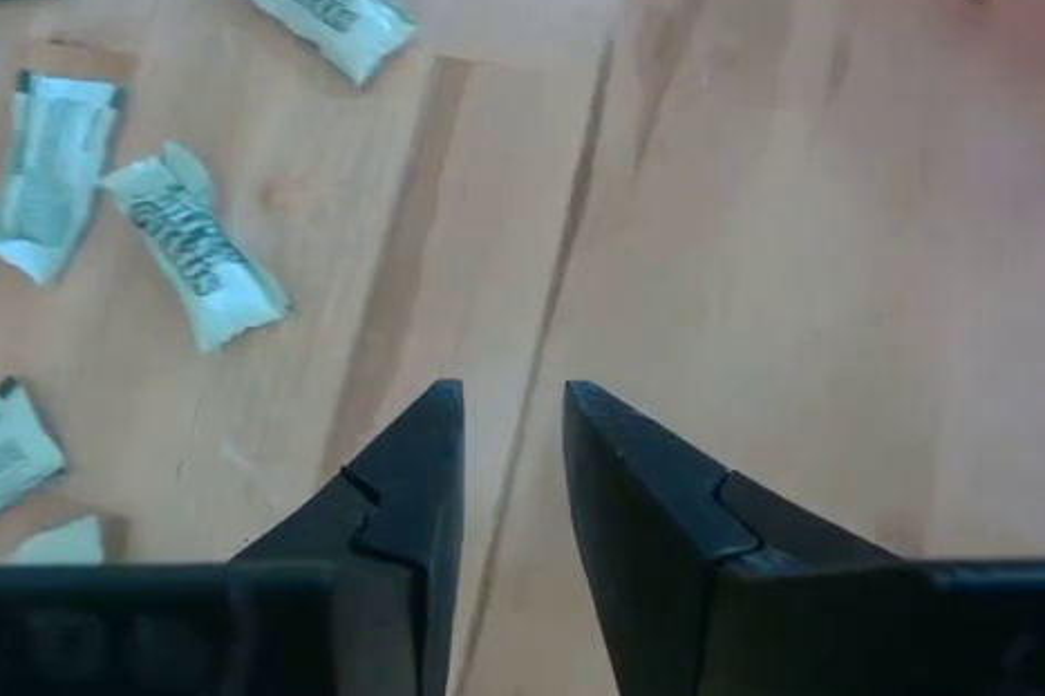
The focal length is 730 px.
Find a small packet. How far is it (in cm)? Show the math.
Pixel: (162, 191)
Endpoints: (147, 160), (246, 328)
Span in pixels = sqrt((246 - 147)**2 + (328 - 160)**2) = 195 px
Real span ~ 5.1 cm
Depth = focal length * real span / span in pixels = 730 * 5.1 / 195 = 19.1 cm
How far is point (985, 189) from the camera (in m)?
0.161
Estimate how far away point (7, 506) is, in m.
0.184
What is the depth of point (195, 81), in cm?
20.4
